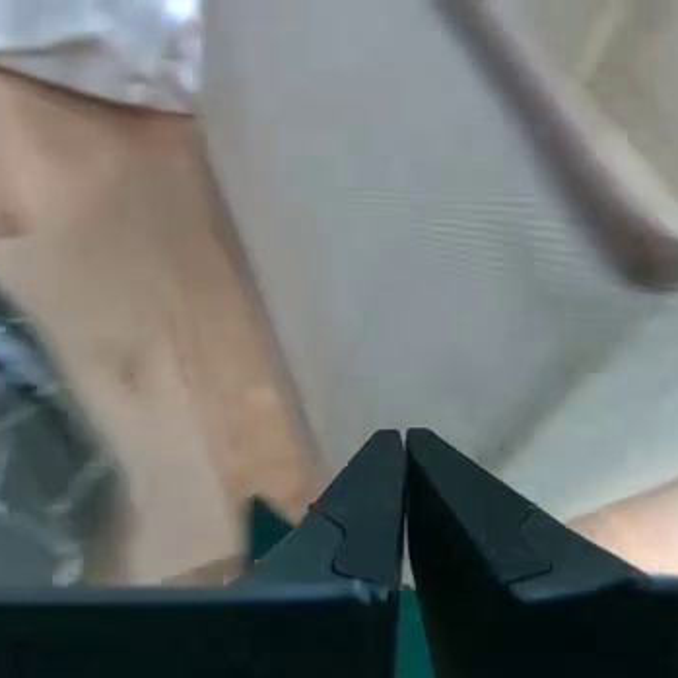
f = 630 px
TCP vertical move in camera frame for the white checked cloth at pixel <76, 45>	up
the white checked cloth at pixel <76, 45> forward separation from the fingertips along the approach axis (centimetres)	27.1
